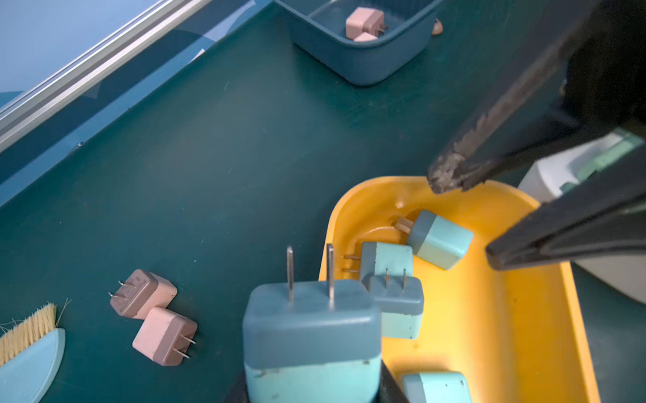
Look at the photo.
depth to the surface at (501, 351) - 19.3 centimeters
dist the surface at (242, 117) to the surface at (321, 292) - 34.4 centimeters
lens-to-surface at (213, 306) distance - 24.6 centimeters
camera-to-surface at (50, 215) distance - 34.7 centimeters
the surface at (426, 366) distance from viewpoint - 19.6 centimeters
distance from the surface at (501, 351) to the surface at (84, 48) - 65.1 centimeters
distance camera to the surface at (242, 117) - 36.8 centimeters
